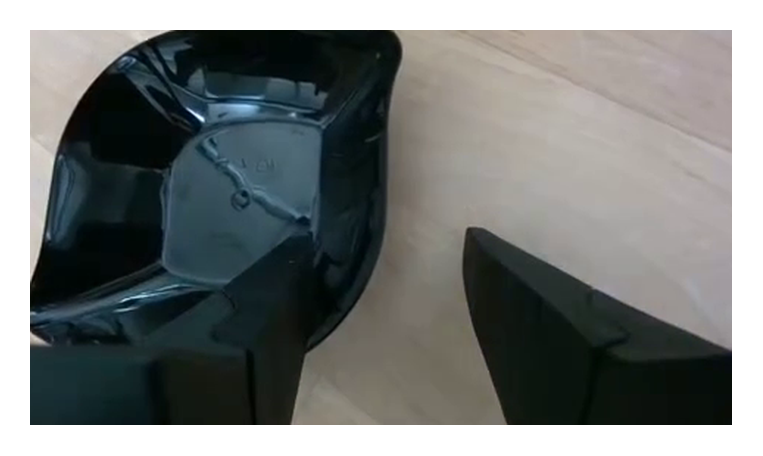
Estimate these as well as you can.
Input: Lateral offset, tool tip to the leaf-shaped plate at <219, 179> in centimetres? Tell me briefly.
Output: 3.9 cm left, roughly.
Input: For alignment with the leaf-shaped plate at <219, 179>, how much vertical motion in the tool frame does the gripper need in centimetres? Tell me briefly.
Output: Moving 1.2 cm up aligns it.
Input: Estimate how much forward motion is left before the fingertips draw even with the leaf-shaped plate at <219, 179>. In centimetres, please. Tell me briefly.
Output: Estimated 1.2 cm.
